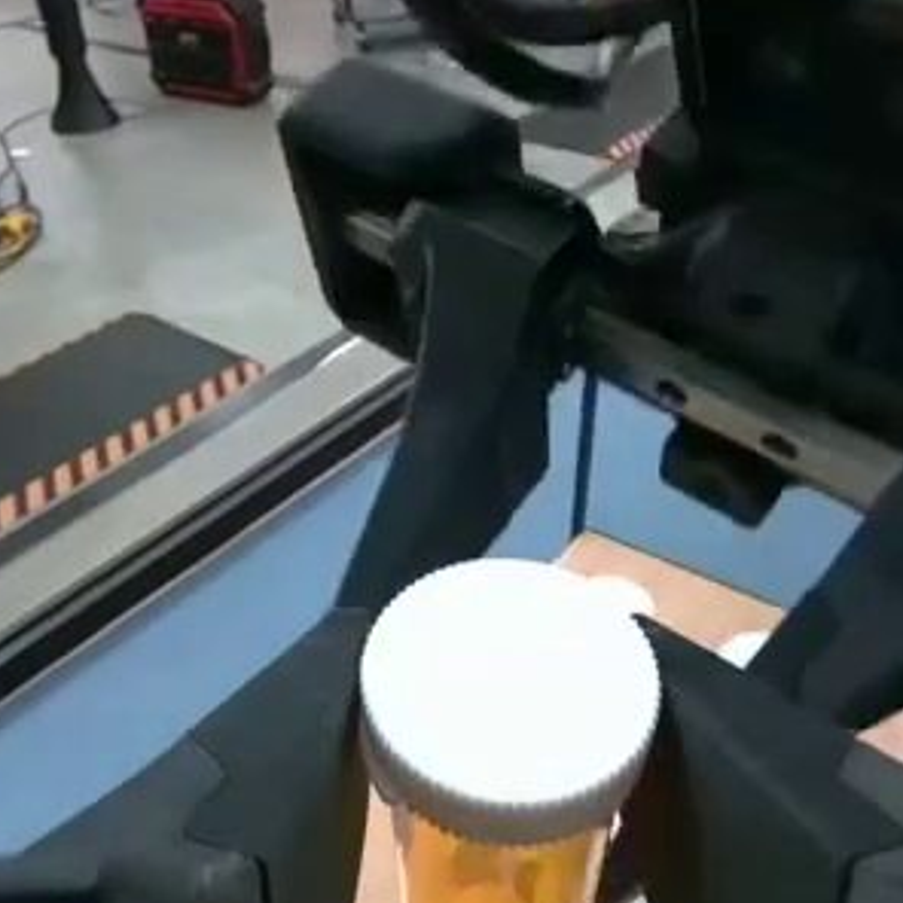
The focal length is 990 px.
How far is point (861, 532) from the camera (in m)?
0.134
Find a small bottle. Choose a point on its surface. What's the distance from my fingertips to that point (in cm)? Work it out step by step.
Where the fingertips would meet: pixel (491, 654), depth ~ 11.0 cm
Small bottle: pixel (507, 681), depth ~ 8.7 cm
Forward = object depth - fingertip depth = 8.7 - 11.0 = -2.3 cm
Right of the fingertips ~ -0.1 cm
Down from the fingertips ~ -0.2 cm
Distance = sqrt(forward**2 + right**2 + down**2) = sqrt((-2.3)**2 + (-0.1)**2 + (-0.2)**2) = 2.3 cm
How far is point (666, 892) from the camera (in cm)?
8.7
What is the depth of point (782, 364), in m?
0.154
